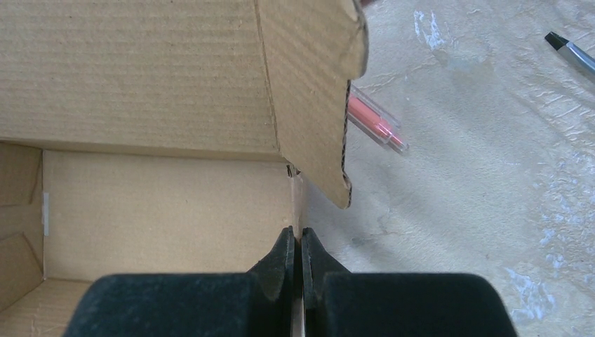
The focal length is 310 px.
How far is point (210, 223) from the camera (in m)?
0.191
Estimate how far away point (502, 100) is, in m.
0.166
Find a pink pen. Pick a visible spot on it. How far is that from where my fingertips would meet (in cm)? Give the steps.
Where the fingertips would meet: at (299, 226), depth: about 14.8 cm
Pink pen: at (375, 123), depth: about 17.8 cm
Ahead = object depth - fingertip depth = 17.8 - 14.8 = 3.0 cm
Right of the fingertips: about 4.4 cm
Down from the fingertips: about -5.5 cm
Total distance = sqrt(ahead^2 + right^2 + down^2) = sqrt(3.0^2 + 4.4^2 + (-5.5)^2) = 7.7 cm
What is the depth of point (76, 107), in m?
0.140
